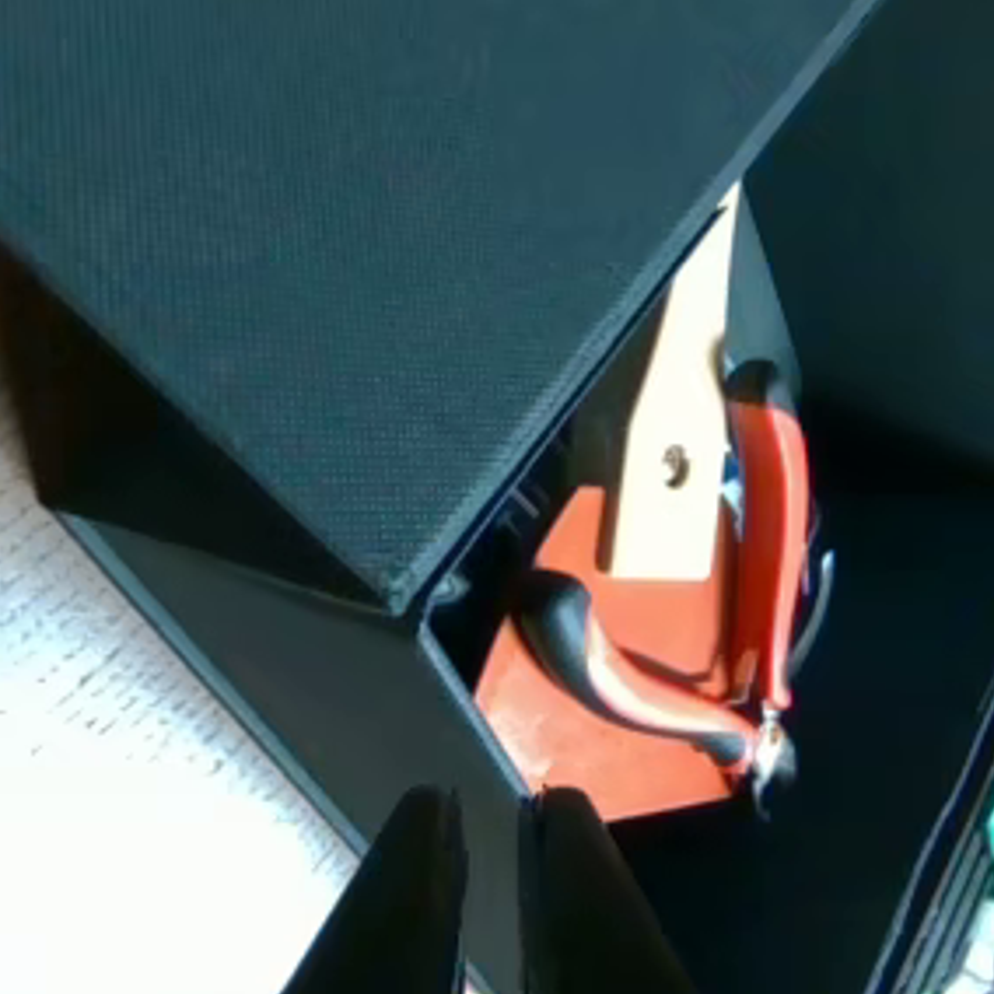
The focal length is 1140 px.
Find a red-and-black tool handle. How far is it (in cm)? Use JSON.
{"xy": [761, 411], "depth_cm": 24.6}
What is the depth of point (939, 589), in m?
0.315
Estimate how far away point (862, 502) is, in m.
0.349
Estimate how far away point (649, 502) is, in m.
0.236
